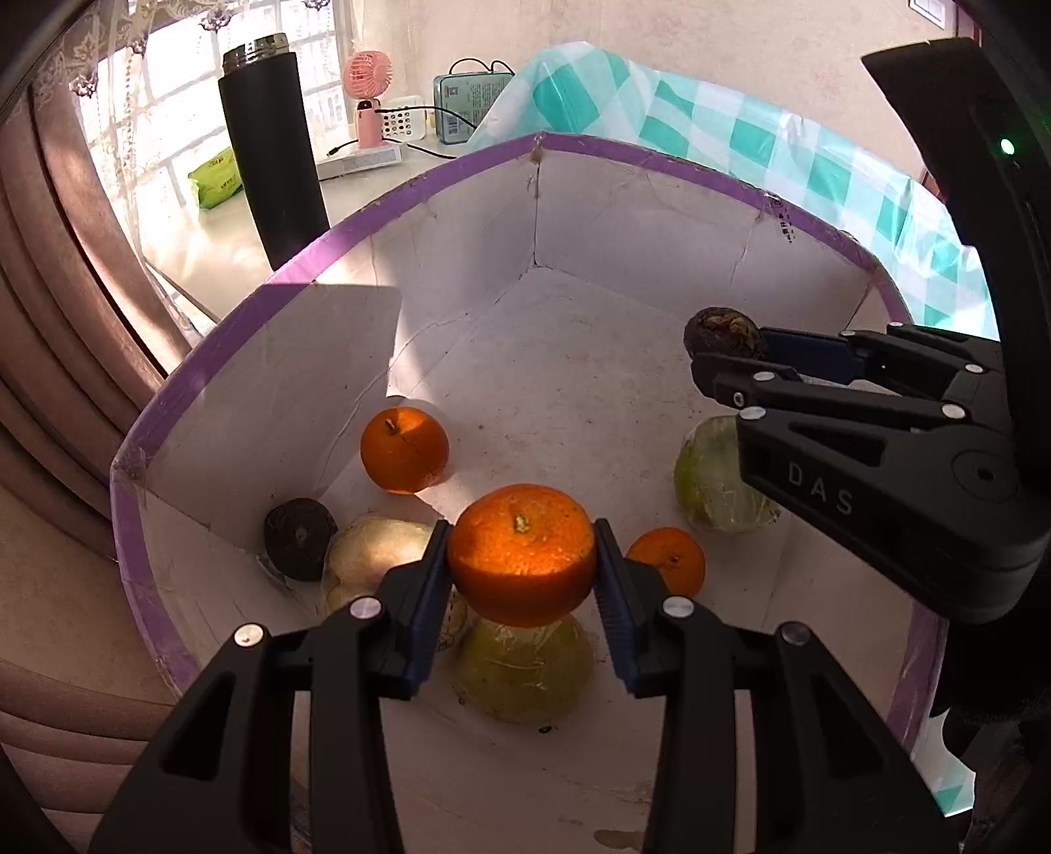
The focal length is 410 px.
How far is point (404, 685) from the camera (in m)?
0.063
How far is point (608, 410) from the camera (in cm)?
23.4
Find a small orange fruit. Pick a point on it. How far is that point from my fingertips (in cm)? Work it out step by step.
Where the fingertips would meet: at (523, 537), depth: about 13.1 cm
Small orange fruit: at (402, 443), depth: about 18.2 cm
Forward = object depth - fingertip depth = 18.2 - 13.1 = 5.1 cm
Right of the fingertips: about -5.6 cm
Down from the fingertips: about -3.0 cm
Distance = sqrt(forward^2 + right^2 + down^2) = sqrt(5.1^2 + (-5.6)^2 + (-3.0)^2) = 8.1 cm
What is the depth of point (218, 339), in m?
0.115
